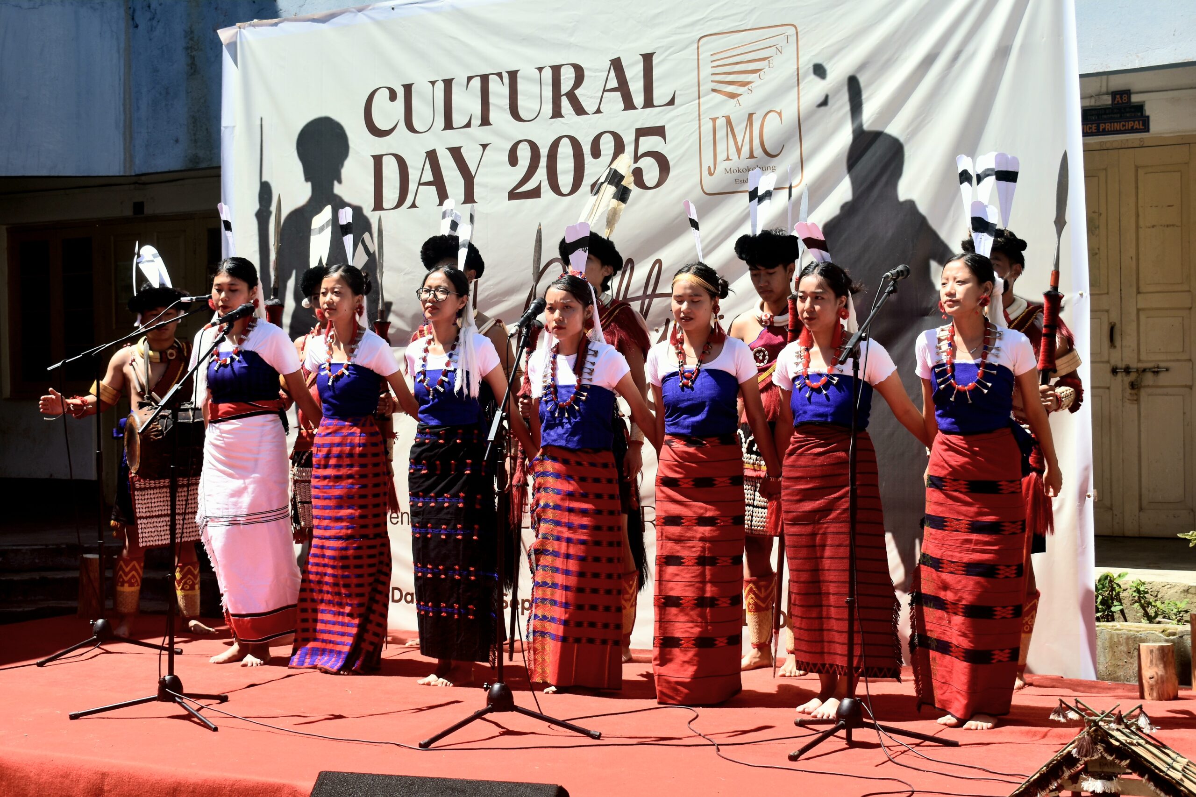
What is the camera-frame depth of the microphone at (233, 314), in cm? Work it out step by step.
Opposite edges: (212, 325), (255, 306)
Actual span across the line of sight ≈ 16.4 cm
Span in pixels = √((255 - 212)² + (325 - 306)²) = 47 px
Focal length ≈ 1890 px
Depth = focal length · actual span / span in pixels = 1890 · 16.4 / 47 = 659.5 cm
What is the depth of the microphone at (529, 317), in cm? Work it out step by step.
Opposite edges: (544, 297), (518, 332)
Actual span across the line of sight ≈ 15.0 cm
Span in pixels = √((544 - 518)² + (332 - 297)²) = 44 px
Depth = focal length · actual span / span in pixels = 1890 · 15.0 / 44 = 644.3 cm
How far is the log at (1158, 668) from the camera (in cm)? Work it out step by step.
Opposite edges: (1158, 643), (1158, 700)
Actual span across the line of sight ≈ 20.8 cm
Span in pixels = 700 - 643 = 57 px
Depth = focal length · actual span / span in pixels = 1890 · 20.8 / 57 = 689.7 cm
